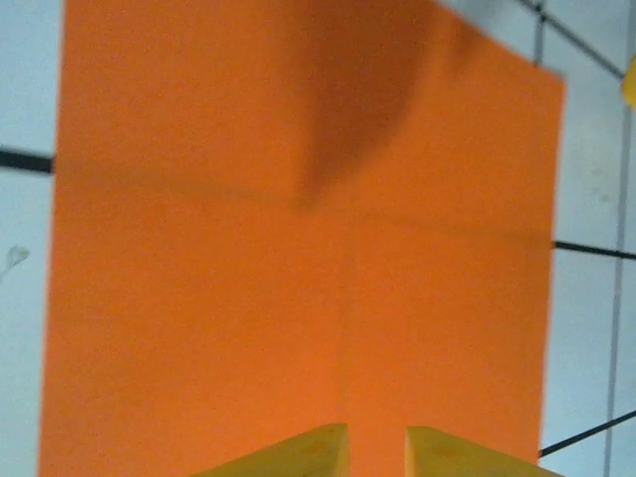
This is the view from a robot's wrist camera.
Q1. Fingertips to the orange sheet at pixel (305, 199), what's the distance (meters)?
A1. Approx. 0.068 m.

